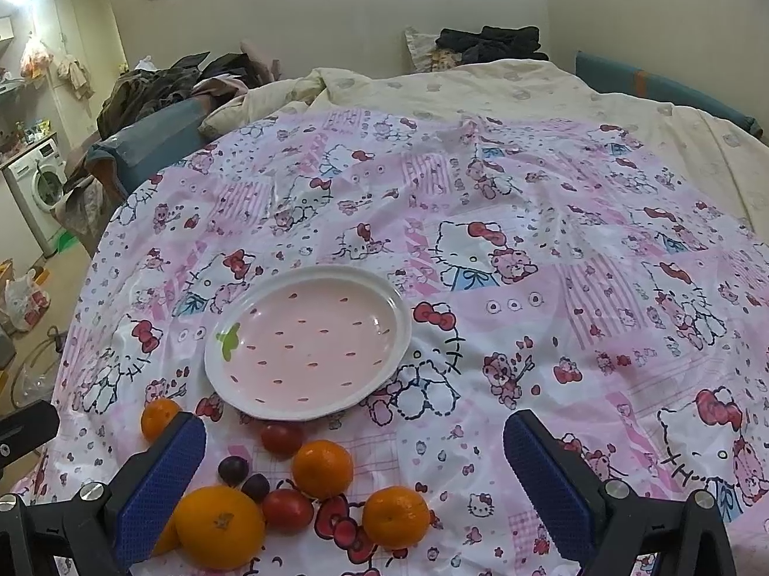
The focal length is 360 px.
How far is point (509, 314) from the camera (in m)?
0.325
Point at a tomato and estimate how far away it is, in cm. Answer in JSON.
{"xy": [288, 509], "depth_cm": 22.0}
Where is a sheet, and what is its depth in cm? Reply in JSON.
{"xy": [575, 250], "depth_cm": 35.0}
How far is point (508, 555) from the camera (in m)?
0.175
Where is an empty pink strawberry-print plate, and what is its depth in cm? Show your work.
Position in the image: (311, 344)
Edge pixels: (208, 377), (408, 308)
Apparent span = sqrt((408 - 208)^2 + (377 - 308)^2) = 212 px
True span: about 19.7 cm
Depth = focal length * true span / apparent span = 360 * 19.7 / 212 = 33.5 cm
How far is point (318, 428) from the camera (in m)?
0.282
